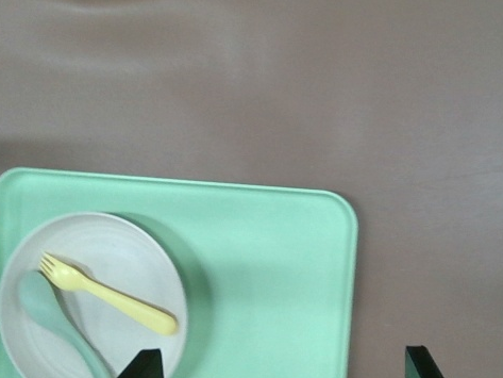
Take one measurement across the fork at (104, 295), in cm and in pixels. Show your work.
Real span ≈ 15.7 cm
Opposite edges: (39, 263), (175, 331)
Span in pixels = √((175 − 39)² + (331 − 263)²) = 152 px
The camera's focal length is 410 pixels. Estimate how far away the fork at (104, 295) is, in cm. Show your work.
Distance from the camera = focal length × real span ÷ span in pixels = 410 × 15.7 ÷ 152 = 42.3 cm
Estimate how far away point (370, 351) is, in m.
0.39
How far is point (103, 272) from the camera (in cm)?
41.6
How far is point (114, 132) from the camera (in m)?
0.42
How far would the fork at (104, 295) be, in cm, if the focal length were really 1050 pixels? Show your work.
Distance from the camera = focal length × real span ÷ span in pixels = 1050 × 15.7 ÷ 152 = 108.5 cm
